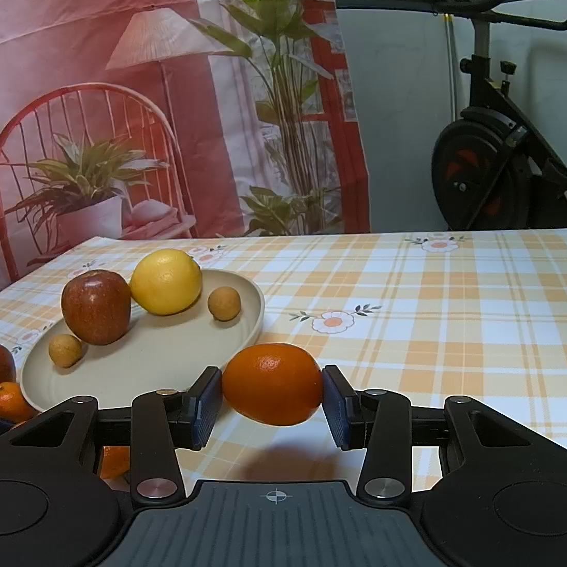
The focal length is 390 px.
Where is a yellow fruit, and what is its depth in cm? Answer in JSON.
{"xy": [224, 302], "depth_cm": 29.5}
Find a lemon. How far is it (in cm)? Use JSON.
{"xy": [166, 283], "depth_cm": 30.6}
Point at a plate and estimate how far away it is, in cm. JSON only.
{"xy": [166, 351], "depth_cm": 28.0}
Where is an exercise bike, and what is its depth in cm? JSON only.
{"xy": [497, 175], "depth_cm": 101.3}
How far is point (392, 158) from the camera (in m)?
1.40
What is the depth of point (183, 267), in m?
0.31
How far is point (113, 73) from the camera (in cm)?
64.6
